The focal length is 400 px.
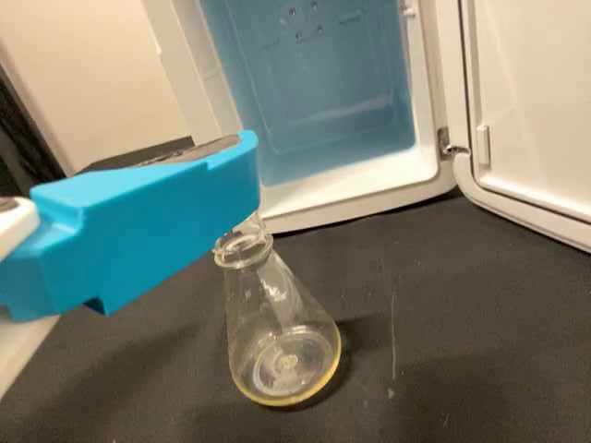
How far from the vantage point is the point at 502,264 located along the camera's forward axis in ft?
1.10

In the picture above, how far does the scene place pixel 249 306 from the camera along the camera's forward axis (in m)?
0.26

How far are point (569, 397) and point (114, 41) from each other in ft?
3.42

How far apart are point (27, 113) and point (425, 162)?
1.01m

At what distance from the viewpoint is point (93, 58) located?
956 millimetres

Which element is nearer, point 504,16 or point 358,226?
point 504,16

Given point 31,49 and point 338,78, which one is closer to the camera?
point 338,78

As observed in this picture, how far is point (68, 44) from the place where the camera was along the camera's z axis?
942 mm

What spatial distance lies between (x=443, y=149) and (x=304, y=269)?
18.7 cm

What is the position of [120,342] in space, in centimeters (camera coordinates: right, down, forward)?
(-16.7, 11.7, 39.4)

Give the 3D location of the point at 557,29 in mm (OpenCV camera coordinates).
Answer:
(174, -126, 266)

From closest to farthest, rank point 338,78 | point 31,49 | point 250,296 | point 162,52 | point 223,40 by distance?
point 250,296, point 162,52, point 223,40, point 338,78, point 31,49

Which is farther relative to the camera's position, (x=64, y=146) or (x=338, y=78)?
(x=64, y=146)

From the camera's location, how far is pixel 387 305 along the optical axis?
0.33 metres

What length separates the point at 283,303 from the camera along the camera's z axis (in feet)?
0.89

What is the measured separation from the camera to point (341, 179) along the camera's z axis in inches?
19.61

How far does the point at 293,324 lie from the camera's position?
0.906 ft

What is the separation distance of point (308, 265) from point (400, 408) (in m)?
0.18

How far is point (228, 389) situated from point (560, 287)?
0.26 metres

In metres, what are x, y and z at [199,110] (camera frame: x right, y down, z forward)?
(-0.091, -0.112, 0.401)

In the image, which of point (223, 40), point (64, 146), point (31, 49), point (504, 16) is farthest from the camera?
point (64, 146)

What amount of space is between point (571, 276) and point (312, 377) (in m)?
0.21

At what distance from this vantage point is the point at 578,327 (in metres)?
0.27
